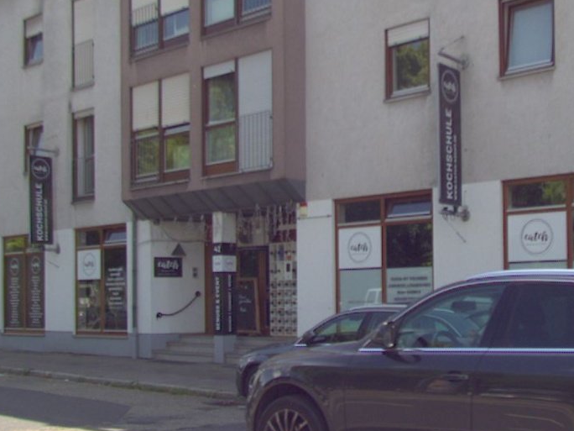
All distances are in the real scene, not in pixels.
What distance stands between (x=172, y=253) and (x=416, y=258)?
6.81 meters

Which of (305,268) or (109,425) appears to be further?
(305,268)

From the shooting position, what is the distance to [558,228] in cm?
1256

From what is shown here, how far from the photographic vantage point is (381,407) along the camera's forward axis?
5.68m

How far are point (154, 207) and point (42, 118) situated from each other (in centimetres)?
610

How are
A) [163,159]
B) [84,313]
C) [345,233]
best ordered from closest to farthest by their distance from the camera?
[345,233] < [163,159] < [84,313]

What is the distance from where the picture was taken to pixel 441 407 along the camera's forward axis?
5240 mm

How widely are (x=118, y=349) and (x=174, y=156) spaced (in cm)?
471

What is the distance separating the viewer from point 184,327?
19.4 m

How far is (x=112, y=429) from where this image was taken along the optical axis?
35.2 feet

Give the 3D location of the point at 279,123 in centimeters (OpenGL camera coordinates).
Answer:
(-12, 163, -1580)

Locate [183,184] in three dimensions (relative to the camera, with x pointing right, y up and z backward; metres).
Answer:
(-2.16, 0.61, -17.77)

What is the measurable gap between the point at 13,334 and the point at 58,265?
118 inches

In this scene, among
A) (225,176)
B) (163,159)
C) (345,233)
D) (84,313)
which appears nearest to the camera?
(345,233)

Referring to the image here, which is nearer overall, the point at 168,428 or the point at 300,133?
the point at 168,428

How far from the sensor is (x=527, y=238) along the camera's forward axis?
12.9 m

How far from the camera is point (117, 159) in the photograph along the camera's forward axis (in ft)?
66.2

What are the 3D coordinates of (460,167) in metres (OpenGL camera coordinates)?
(2.81, 0.74, -13.50)

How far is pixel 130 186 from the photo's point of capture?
61.8 ft

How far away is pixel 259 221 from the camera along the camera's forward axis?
16957 millimetres

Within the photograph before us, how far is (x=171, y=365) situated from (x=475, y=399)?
14011mm

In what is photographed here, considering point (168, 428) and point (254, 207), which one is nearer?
point (168, 428)

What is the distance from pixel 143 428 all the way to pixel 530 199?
7617mm
